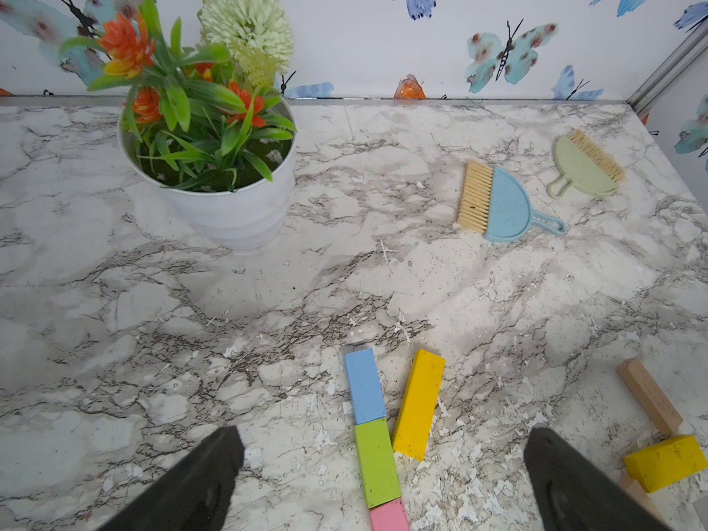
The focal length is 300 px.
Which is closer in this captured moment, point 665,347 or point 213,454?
point 213,454

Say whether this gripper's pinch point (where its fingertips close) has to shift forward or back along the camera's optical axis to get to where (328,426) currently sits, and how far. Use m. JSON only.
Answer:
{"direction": "forward", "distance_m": 0.181}

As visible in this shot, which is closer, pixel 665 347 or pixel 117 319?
pixel 117 319

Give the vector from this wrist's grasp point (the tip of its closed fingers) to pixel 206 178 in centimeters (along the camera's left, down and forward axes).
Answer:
(11.1, -10.9, 12.7)

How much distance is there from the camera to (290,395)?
0.282m

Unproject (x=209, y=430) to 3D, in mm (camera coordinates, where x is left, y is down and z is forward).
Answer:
(122, 133, 266)

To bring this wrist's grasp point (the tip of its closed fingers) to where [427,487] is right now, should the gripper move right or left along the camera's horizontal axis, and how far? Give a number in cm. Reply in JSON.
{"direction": "right", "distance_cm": 5.8}

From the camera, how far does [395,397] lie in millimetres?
290

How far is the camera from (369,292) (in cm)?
33.1

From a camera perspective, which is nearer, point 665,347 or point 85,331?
point 85,331

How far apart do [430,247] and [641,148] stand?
1.585 ft

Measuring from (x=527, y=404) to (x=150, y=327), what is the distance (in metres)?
0.383

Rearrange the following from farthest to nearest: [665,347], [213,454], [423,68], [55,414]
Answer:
1. [423,68]
2. [665,347]
3. [55,414]
4. [213,454]

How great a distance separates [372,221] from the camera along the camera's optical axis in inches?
14.54

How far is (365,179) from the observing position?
39.4 cm

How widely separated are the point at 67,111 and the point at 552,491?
53.9 cm

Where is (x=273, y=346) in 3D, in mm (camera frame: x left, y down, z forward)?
(77, 74, 299)

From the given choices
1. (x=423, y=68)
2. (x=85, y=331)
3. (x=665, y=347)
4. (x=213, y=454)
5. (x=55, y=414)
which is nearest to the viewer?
(x=213, y=454)

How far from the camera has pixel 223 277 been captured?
0.321 m

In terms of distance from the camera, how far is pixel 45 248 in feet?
1.029

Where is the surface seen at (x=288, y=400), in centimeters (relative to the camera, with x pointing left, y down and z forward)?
(5.9, 11.8, 28.1)

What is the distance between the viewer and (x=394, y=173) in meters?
0.404

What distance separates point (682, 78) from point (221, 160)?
0.800 m

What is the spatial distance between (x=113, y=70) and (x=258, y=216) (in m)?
0.122

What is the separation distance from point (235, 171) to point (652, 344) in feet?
1.666

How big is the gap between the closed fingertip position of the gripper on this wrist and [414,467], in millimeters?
218

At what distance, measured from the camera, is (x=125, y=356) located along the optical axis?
0.283 m
